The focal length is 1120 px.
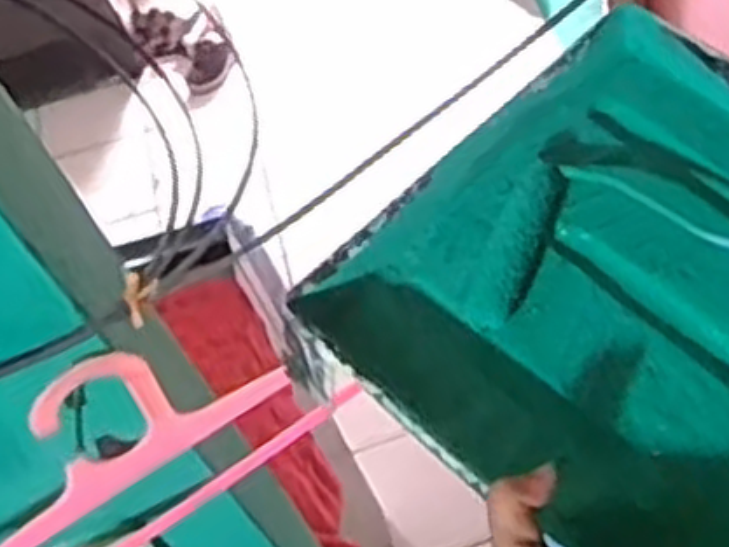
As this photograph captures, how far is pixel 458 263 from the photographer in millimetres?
631

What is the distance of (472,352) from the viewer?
61.6cm

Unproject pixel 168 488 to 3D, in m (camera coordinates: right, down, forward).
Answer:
(-0.139, 0.156, 0.862)

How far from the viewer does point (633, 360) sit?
590mm

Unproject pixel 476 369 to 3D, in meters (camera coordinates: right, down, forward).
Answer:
(0.063, 0.053, 0.621)

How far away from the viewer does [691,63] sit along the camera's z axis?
0.667m

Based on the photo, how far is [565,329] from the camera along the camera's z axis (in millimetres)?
608

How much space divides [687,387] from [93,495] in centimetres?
41.5

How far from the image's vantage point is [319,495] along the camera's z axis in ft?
5.327

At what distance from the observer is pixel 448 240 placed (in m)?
0.637

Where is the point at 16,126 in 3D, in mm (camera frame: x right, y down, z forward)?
(-198, -87, 686)

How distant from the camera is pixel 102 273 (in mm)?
732

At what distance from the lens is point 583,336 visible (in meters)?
0.604
